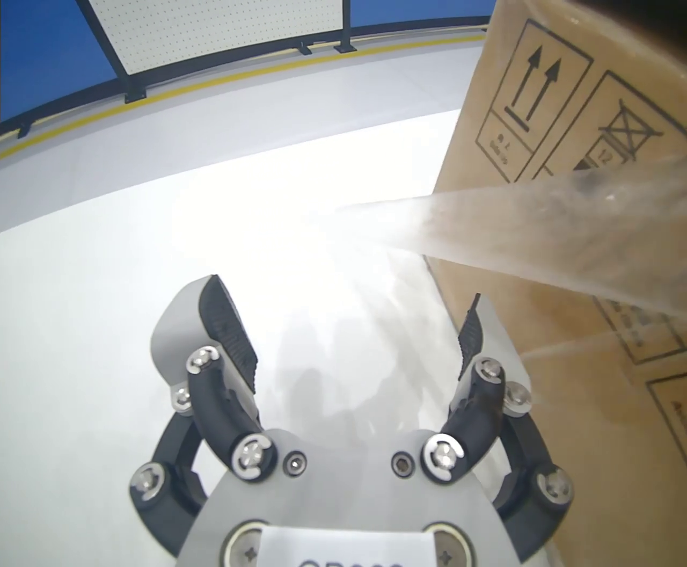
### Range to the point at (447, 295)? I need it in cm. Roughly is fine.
19cm

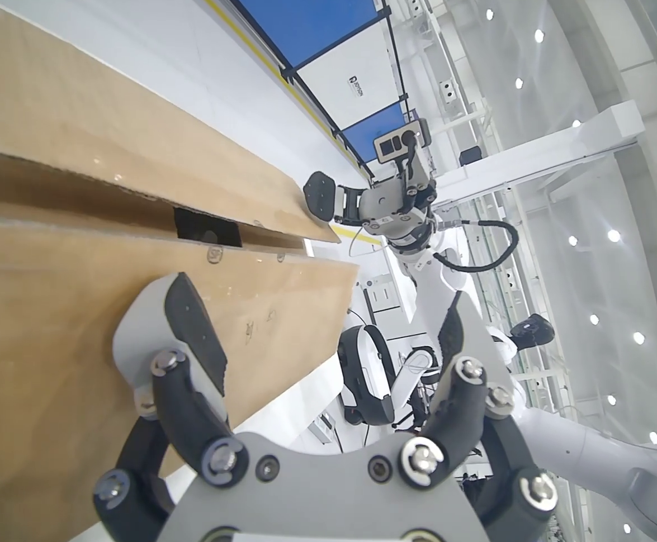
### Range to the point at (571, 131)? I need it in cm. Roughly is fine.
559cm

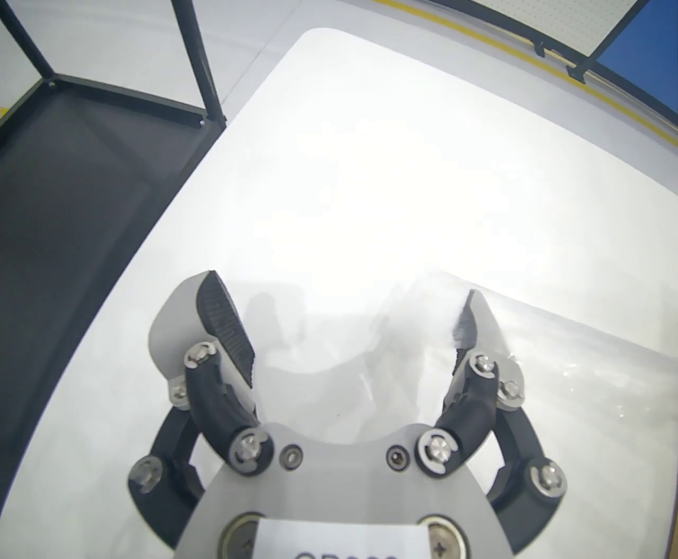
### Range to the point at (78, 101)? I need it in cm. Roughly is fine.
41cm

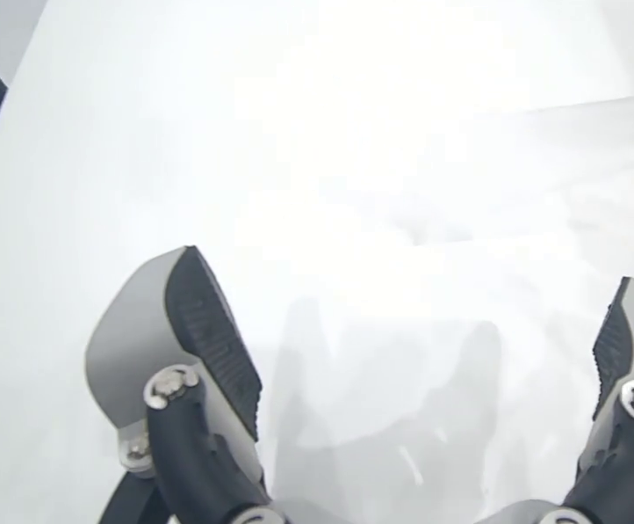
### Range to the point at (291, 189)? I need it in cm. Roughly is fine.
21cm

